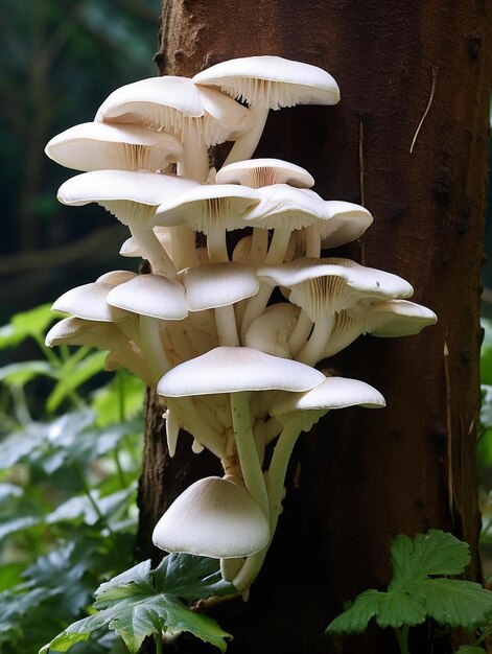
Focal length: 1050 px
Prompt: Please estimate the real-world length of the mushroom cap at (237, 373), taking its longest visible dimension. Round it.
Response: I'd say 8 centimeters.

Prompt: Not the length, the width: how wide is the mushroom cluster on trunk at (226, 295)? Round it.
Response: The mushroom cluster on trunk at (226, 295): about 19 centimeters.

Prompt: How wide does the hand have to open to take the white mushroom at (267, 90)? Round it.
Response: Close to 8 centimeters.

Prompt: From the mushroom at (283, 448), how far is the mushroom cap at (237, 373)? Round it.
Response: The distance is about 8 centimeters.

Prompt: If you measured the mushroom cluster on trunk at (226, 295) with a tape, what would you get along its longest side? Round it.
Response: I'd put the mushroom cluster on trunk at (226, 295) at 28 centimeters.

